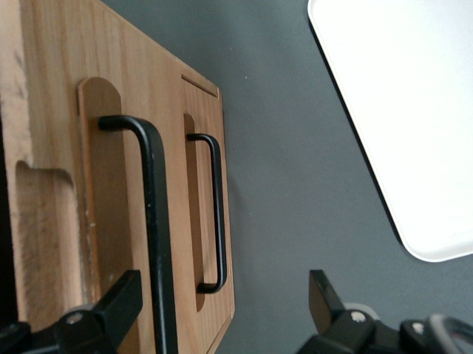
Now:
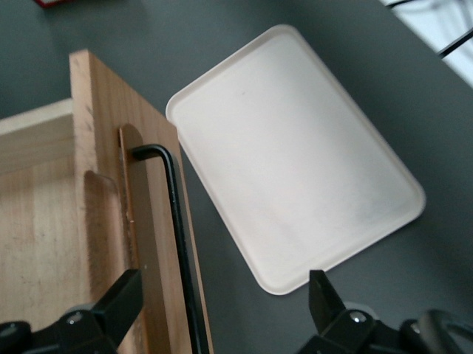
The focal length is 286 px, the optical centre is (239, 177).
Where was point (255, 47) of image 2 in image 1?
out of view
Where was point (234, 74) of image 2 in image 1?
out of view
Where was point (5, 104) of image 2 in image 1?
out of view
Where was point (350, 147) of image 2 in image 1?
out of view
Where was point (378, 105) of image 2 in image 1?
out of view
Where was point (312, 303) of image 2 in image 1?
on the gripper
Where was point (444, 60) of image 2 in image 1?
out of view
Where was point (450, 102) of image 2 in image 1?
out of view
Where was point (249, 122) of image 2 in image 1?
[436, 32]
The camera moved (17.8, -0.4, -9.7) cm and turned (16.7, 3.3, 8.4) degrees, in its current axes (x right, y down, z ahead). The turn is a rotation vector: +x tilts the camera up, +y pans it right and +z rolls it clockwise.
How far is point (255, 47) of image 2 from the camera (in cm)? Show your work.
Same point in image 1: out of view, so can't triangulate
Depth by eye ≈ 50.7 cm
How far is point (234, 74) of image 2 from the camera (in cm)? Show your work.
Same point in image 1: out of view, so can't triangulate
Depth by eye ≈ 51.0 cm
